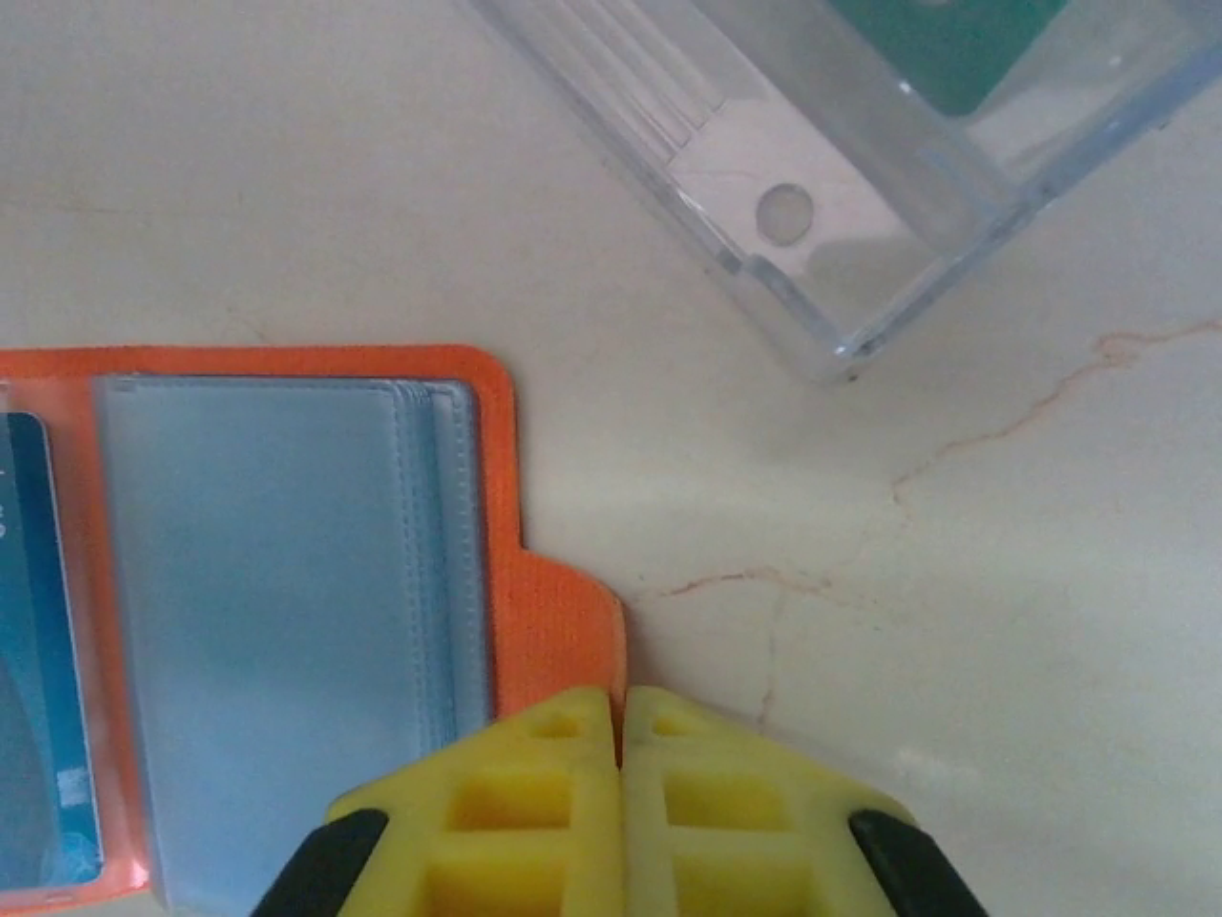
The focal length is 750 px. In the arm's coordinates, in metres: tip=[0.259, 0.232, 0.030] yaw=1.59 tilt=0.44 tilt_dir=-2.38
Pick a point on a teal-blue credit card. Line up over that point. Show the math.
Teal-blue credit card: pixel (48, 807)
Going straight down, the gripper lands at: (652, 672)
Offset right in the image ≈ -0.107 m
Offset up in the image ≈ -0.035 m
Image right, in the arm's axes = (cos(yaw), sin(yaw)) = (cos(1.59), sin(1.59)) = (-0.019, 1.000)
Image up, in the arm's axes = (-sin(yaw), cos(yaw)) = (-1.000, -0.019)
Move = offset right × image right + offset up × image up = -0.107 × (-0.019, 1.000) + (-0.035) × (-1.000, -0.019) = (0.037, -0.106) m
Goal = tip + move = (0.259, 0.232) + (0.037, -0.106) = (0.296, 0.126) m
Length of the move = √(0.037² + (-0.106)²) = 0.112 m
Lined up already (within 0.02 m)? 0.112 ≥ 0.02, so no
